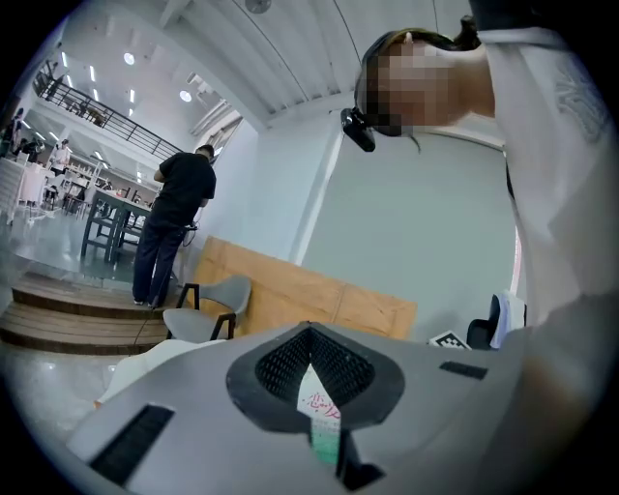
Camera distance of the bystander near [173, 222] in meters? Leave out the unit.
Answer:
0.98
Camera distance of the spot at [247, 142] in meters? Leave out the unit.
Answer:
1.94
Camera distance of the spot at [405, 197] in meters? Leave out the unit.
Answer:
0.98
Camera distance of the spot at [322, 181] in meters? Leave out the unit.
Answer:
1.25
